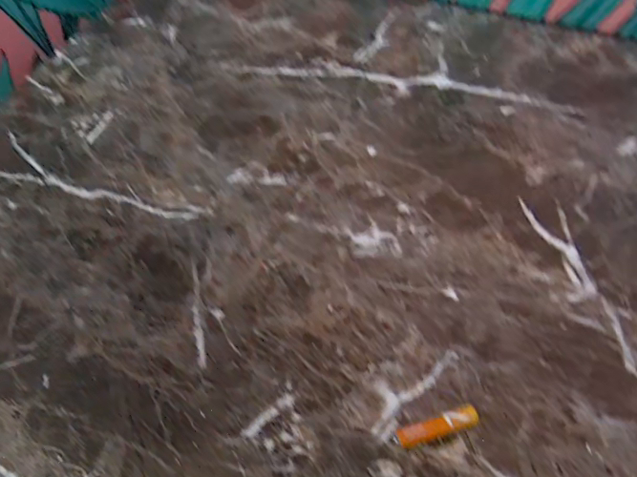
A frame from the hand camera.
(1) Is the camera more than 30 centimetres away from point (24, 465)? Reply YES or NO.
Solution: YES
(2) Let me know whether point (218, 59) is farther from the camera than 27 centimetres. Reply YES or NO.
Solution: YES
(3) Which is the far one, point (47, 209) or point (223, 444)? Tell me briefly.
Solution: Point (47, 209), it's more distant.
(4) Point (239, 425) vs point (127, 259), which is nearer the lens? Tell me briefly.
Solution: I'd say point (239, 425).
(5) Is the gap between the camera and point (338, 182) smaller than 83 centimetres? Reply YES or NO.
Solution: YES
